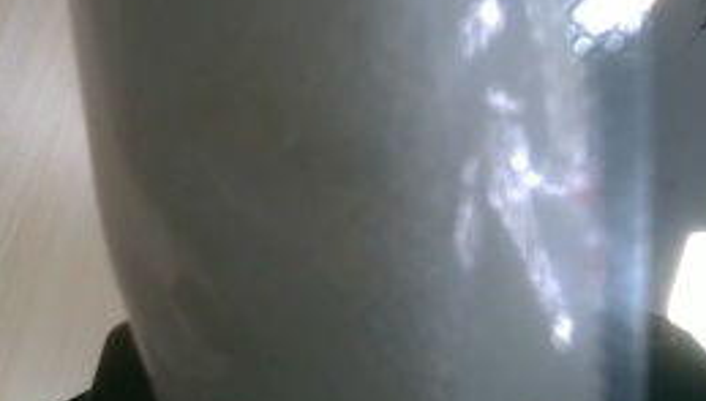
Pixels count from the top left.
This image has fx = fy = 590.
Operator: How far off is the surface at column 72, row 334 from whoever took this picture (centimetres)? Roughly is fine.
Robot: 43 centimetres
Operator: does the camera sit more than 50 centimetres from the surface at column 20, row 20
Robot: no
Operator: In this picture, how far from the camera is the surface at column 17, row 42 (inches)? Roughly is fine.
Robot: 10 inches
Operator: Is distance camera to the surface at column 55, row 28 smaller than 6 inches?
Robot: no
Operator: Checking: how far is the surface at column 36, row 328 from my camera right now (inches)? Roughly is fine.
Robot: 14 inches
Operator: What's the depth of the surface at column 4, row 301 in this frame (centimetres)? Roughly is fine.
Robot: 31 centimetres
